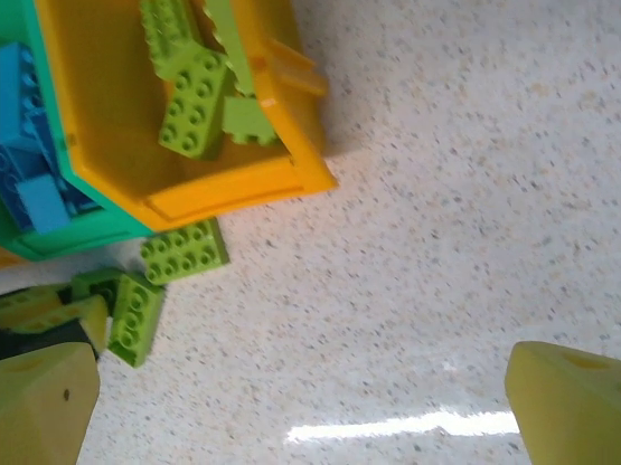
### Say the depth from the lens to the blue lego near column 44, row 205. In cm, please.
Approximately 25.8 cm

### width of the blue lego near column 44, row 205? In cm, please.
Approximately 2.1 cm

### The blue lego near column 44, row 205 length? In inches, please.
Approximately 1.3 in

